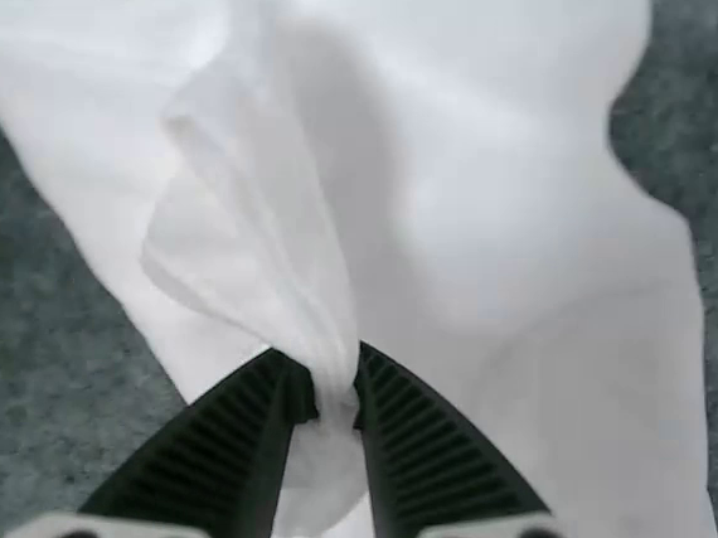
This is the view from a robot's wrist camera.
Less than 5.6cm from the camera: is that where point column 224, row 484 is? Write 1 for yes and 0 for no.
0
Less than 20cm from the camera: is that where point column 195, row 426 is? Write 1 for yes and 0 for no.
1
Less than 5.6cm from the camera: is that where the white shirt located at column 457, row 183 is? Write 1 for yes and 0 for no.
0
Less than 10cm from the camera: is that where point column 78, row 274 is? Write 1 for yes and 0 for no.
0
